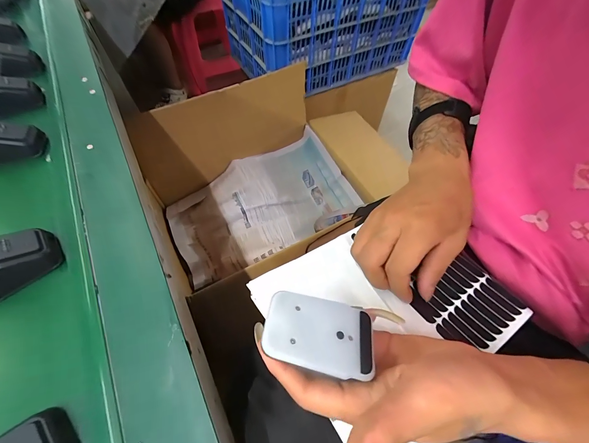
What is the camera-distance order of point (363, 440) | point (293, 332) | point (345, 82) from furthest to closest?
point (345, 82) → point (293, 332) → point (363, 440)

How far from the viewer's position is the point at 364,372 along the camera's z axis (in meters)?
0.158

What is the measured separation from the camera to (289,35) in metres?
0.718

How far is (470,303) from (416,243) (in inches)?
3.62

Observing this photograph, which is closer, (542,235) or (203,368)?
(203,368)

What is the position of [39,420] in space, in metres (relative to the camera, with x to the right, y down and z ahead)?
(-0.159, 0.123, 0.169)

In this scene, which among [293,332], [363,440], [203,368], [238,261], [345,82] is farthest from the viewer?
[345,82]

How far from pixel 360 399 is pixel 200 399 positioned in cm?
10.9

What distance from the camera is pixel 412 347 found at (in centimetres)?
19.8

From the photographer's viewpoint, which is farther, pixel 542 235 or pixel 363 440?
pixel 542 235

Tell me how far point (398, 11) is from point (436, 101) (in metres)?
0.711

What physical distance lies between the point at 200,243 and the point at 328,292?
0.561 m

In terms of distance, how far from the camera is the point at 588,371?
0.628 ft

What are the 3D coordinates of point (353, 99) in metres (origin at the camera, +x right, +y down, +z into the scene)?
(0.217, -0.446, 0.996)

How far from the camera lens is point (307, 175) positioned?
2.776ft

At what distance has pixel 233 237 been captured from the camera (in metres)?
0.707

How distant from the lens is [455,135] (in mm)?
283

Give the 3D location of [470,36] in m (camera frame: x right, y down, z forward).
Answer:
(0.179, -0.187, 0.276)

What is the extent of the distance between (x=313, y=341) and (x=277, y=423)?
8.6 centimetres

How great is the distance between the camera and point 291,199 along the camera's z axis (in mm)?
799

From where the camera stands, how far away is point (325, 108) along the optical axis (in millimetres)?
966

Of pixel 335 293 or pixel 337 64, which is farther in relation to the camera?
pixel 337 64

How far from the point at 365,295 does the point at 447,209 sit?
0.105 m
